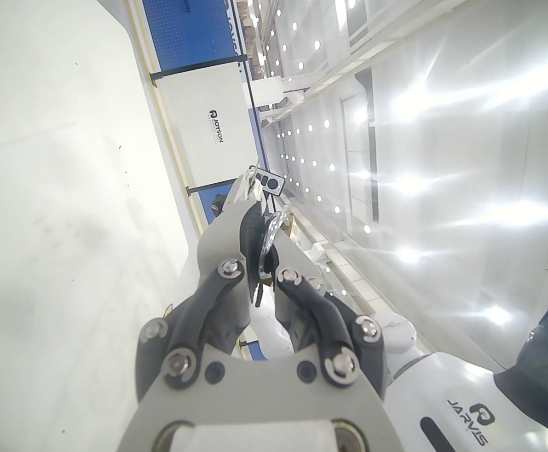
Need the closer of the spot at pixel x=287, y=252 and the spot at pixel x=119, y=417 to the camera.
Answer: the spot at pixel x=287, y=252
Is the spot at pixel x=333, y=237 further back in the scene than the spot at pixel x=254, y=139?
Answer: yes
What's the depth to the spot at pixel x=199, y=224?
Answer: 10.2 feet
